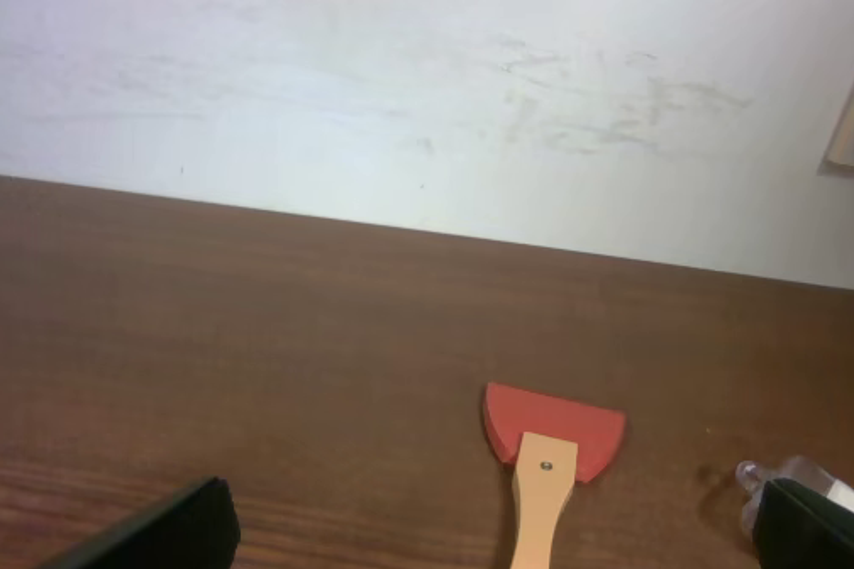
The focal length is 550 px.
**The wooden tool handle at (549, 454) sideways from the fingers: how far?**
Right 3.2 centimeters

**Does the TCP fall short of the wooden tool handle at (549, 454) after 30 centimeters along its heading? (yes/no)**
No

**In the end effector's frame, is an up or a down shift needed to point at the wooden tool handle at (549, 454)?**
Down

